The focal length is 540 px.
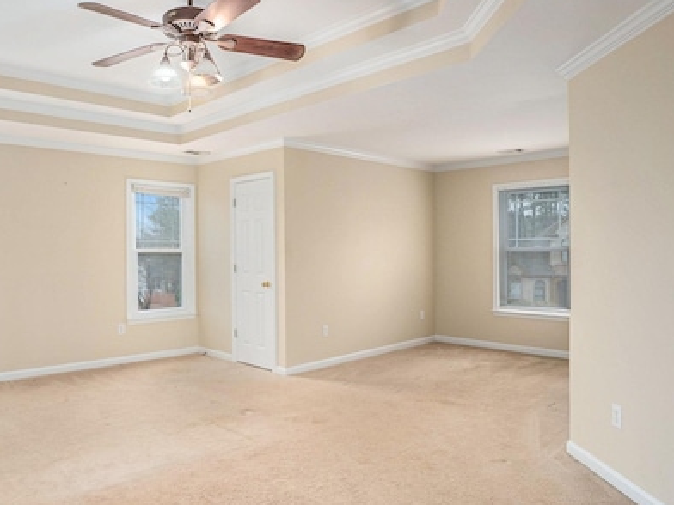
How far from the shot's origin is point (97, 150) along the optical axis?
5480 millimetres

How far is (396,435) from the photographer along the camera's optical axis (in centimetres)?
375

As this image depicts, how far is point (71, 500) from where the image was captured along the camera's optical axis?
2.56 m

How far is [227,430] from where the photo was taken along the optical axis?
3.71 metres

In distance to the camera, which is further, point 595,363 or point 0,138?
point 0,138

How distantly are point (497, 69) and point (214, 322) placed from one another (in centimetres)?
413

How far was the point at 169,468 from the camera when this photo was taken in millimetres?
3024

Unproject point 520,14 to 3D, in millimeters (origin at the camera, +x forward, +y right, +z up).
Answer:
(2719, 837, 1116)

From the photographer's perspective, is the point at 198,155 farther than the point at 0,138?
Yes

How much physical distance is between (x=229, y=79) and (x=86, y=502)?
3.31m

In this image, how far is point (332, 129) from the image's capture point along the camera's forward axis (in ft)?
16.7

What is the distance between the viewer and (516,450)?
355cm

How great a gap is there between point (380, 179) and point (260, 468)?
424 cm

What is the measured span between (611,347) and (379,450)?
1.43 meters

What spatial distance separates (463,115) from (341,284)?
7.35 feet

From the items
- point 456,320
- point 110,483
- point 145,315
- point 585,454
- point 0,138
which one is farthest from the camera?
point 456,320

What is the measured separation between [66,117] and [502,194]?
5094mm

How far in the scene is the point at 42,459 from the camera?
306cm

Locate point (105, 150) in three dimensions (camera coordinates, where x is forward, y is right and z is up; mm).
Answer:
(5545, -2487, 1098)

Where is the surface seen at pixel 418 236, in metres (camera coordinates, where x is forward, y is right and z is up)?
(7.25, 1.01, 0.21)

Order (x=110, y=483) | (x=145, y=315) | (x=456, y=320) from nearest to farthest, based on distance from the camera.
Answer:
(x=110, y=483) < (x=145, y=315) < (x=456, y=320)

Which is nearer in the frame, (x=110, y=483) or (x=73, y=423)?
(x=110, y=483)

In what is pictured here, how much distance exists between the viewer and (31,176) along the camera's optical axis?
16.4 feet
